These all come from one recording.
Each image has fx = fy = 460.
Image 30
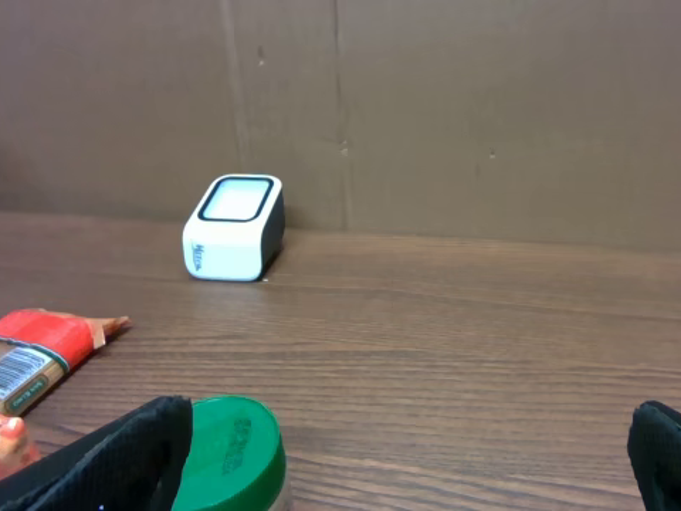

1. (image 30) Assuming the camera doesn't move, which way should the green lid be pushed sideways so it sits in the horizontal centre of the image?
right
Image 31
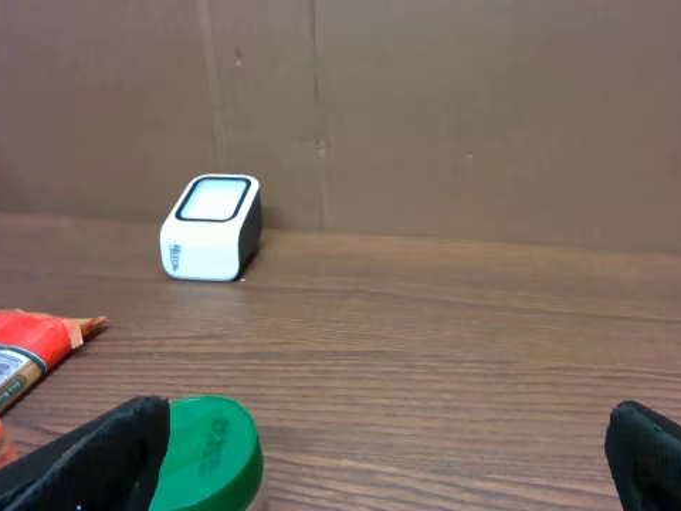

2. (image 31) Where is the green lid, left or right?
left
